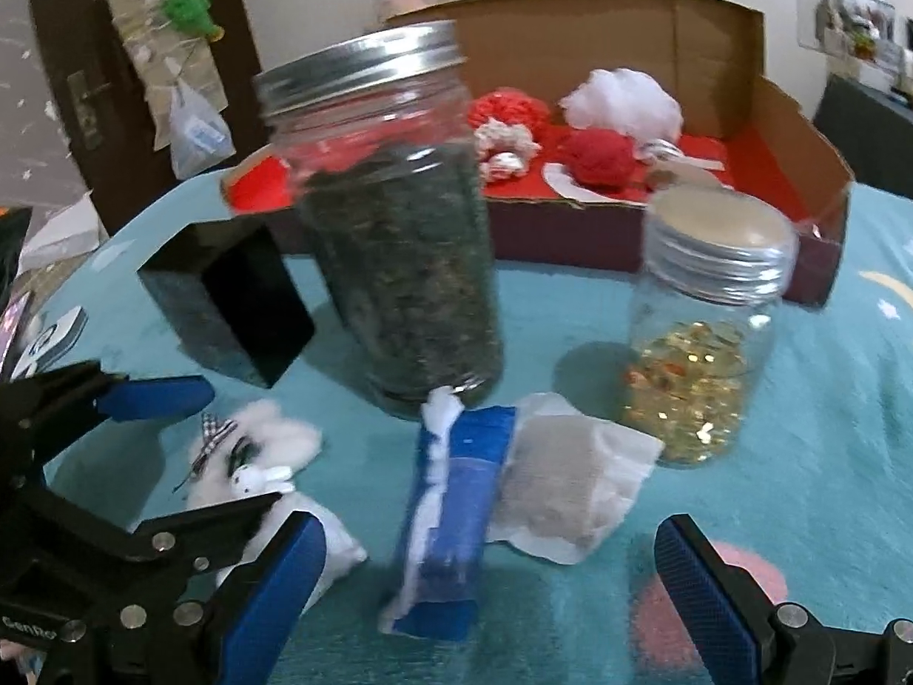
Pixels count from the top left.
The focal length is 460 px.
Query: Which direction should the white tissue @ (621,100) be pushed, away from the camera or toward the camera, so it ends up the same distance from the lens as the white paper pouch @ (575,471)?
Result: Toward the camera.
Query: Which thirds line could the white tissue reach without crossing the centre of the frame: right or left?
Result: Right.
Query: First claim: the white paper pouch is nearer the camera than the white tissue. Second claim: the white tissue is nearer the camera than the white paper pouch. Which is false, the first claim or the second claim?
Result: The second claim.
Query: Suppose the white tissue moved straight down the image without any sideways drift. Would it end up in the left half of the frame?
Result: No.
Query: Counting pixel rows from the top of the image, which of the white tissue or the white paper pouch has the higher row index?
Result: The white paper pouch.
